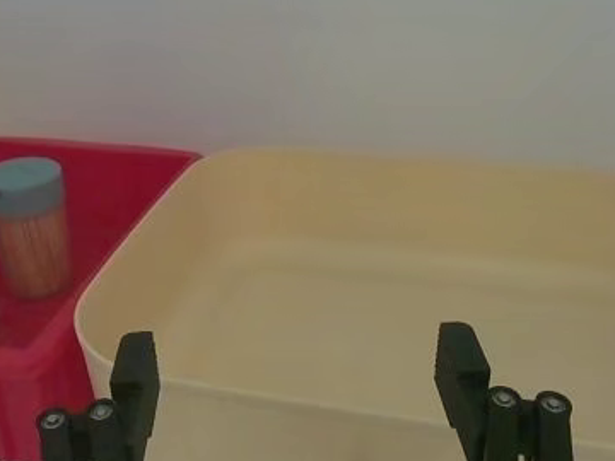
### Can you see whether the point at (72, 386) or the point at (322, 260) is farther from the camera? Return JSON.
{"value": "point at (322, 260)"}

### Is it the point at (64, 40) or the point at (67, 275) that's closer to the camera? Return JSON.
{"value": "point at (67, 275)"}

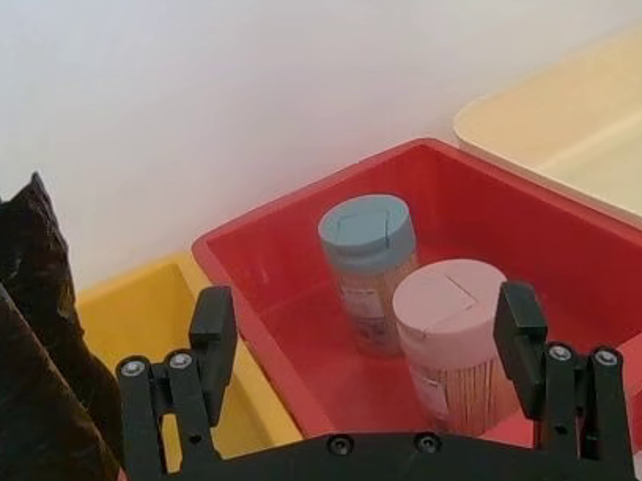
### Can you see whether the point at (372, 257) or the point at (343, 73) is farther from the camera? Return JSON.
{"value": "point at (343, 73)"}

### Is it the point at (444, 403) or the point at (30, 354) that's closer to the camera? Return JSON.
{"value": "point at (30, 354)"}

